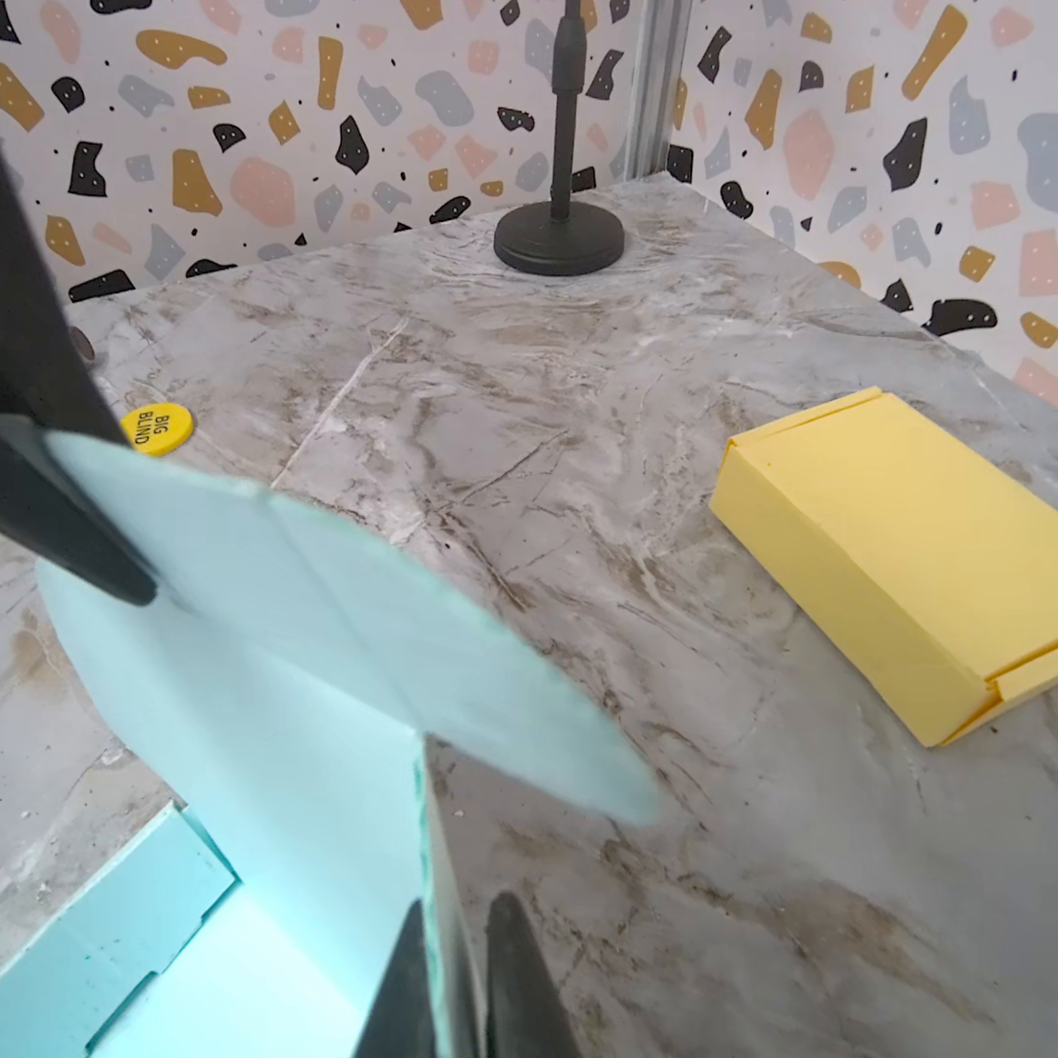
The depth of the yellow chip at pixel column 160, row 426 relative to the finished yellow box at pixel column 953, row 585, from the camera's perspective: farther.
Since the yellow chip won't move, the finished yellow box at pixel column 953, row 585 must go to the left in the image to meet it.
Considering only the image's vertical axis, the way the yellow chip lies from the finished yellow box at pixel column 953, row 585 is up.
